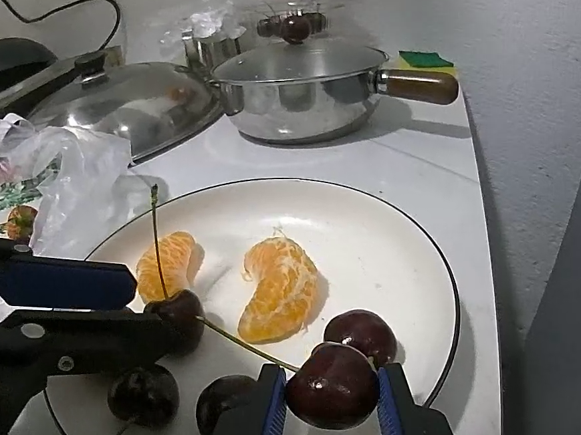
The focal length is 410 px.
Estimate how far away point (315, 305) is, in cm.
19.5
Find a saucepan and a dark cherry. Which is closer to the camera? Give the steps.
Saucepan: at (315, 90), depth ≈ 31.0 cm
Dark cherry: at (334, 391), depth ≈ 11.0 cm
Depths: 11.0 < 31.0
Answer: dark cherry
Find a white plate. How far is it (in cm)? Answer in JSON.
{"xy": [375, 259], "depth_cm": 21.0}
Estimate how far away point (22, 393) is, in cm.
7.4
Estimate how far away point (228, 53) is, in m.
0.542
